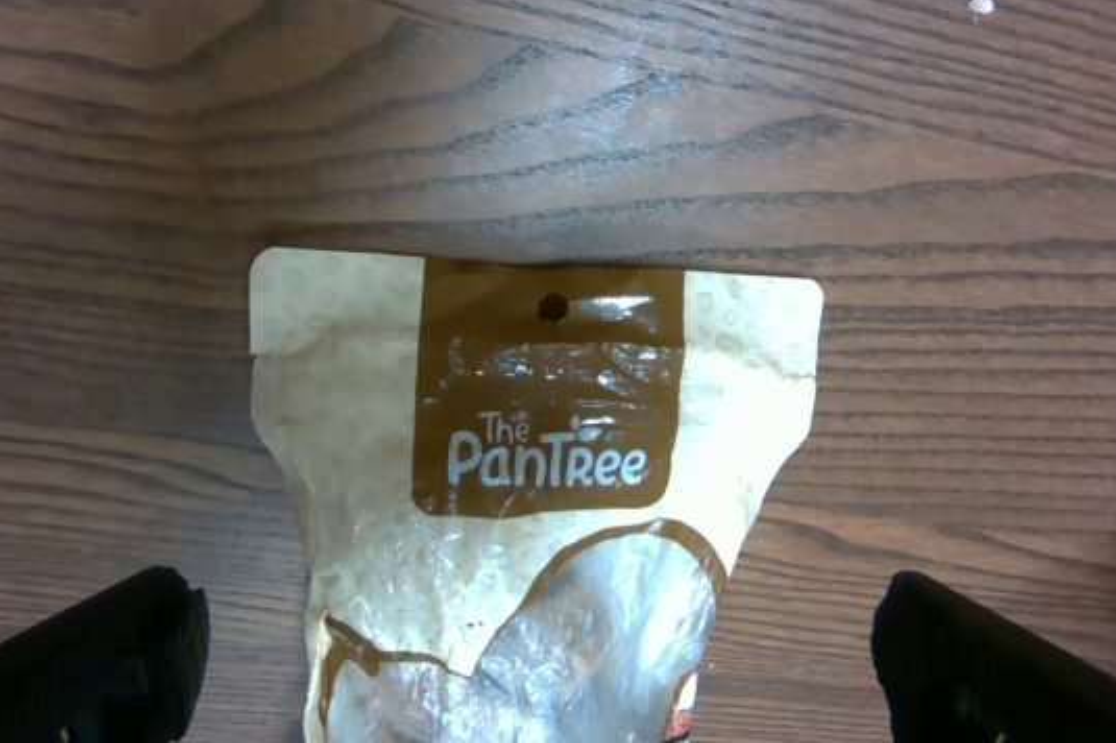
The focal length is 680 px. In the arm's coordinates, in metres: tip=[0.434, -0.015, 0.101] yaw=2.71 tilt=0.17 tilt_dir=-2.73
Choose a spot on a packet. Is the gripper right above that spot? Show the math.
Packet: at (530, 422)
Going straight down, the gripper lands at: (477, 401)
Error right in the image ≈ 0.014 m
Error up in the image ≈ -0.006 m
Image right, in the arm's axes = (cos(yaw), sin(yaw)) = (cos(2.71), sin(2.71)) = (-0.908, 0.418)
Image up, in the arm's axes = (-sin(yaw), cos(yaw)) = (-0.418, -0.908)
Move = error right * image right + error up * image up = 0.014 * (-0.908, 0.418) + (-0.006) * (-0.418, -0.908) = (-0.010, 0.011) m
Goal = tip + move = (0.434, -0.015) + (-0.010, 0.011) = (0.424, -0.004) m
Distance to move = sqrt((-0.010)^2 + 0.011^2) = 0.015 m
Lined up (within 0.02 m)? 0.015 < 0.02, so yes
